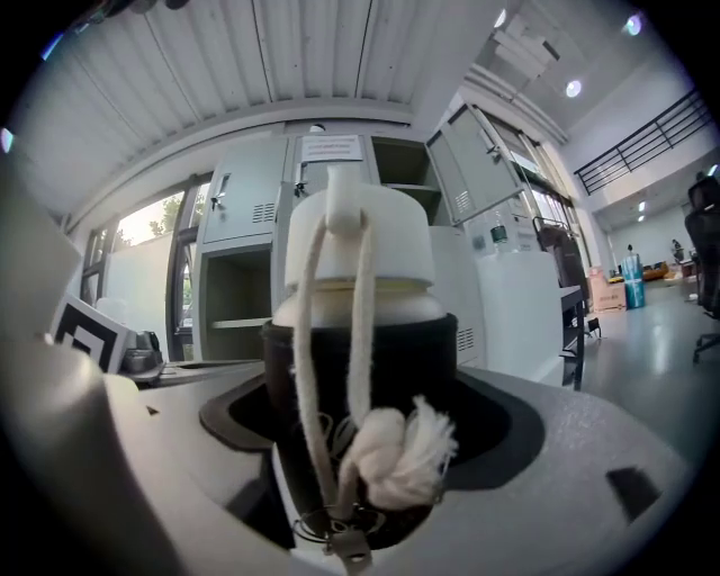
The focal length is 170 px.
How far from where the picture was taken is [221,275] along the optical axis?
482mm

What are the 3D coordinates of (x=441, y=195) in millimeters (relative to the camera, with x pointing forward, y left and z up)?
(623, -329, 365)

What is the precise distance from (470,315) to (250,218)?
74.8cm

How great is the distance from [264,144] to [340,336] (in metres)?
0.781

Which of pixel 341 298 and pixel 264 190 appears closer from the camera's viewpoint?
pixel 341 298

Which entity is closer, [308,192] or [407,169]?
[308,192]

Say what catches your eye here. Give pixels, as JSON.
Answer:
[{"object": "frayed knot", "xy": [396, 450]}]

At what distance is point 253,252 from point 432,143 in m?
0.808

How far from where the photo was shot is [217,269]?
0.467 metres

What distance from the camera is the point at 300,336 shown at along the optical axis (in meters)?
0.066

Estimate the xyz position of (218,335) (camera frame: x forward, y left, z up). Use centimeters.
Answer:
(44.3, 46.8, -17.3)

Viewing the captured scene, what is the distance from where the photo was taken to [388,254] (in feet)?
0.275

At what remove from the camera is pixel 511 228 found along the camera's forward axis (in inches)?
21.76

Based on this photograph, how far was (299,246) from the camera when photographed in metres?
0.094

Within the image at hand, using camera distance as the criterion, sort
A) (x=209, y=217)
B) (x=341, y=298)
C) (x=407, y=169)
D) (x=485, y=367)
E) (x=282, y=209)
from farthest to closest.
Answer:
(x=407, y=169)
(x=485, y=367)
(x=209, y=217)
(x=282, y=209)
(x=341, y=298)

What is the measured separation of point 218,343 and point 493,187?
978 mm

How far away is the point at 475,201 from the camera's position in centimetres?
44.8

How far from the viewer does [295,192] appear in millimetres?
443
